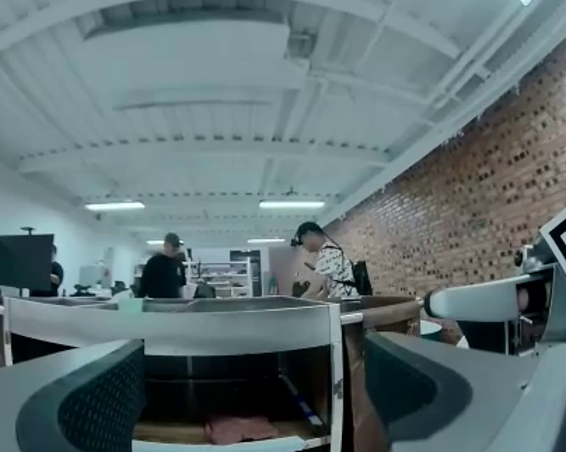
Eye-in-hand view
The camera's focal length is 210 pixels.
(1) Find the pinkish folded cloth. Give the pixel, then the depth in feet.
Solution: (238, 430), 1.1 ft
